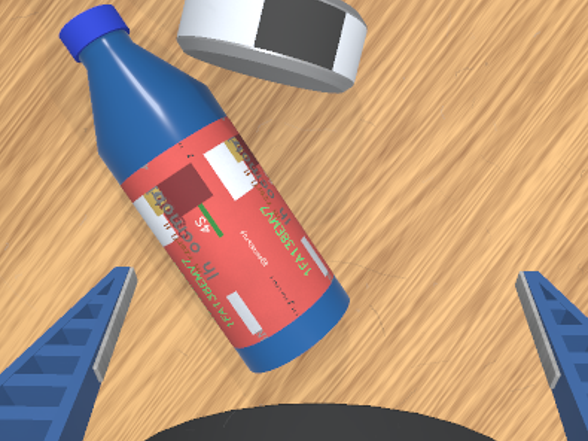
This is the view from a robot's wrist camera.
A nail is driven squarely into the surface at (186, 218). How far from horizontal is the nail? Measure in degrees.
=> 76
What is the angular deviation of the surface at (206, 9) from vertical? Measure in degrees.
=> 50
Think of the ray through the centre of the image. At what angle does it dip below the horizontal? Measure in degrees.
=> 81
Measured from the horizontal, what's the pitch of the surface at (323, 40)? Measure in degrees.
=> 33
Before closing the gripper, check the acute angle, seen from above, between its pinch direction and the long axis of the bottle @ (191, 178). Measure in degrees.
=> 56
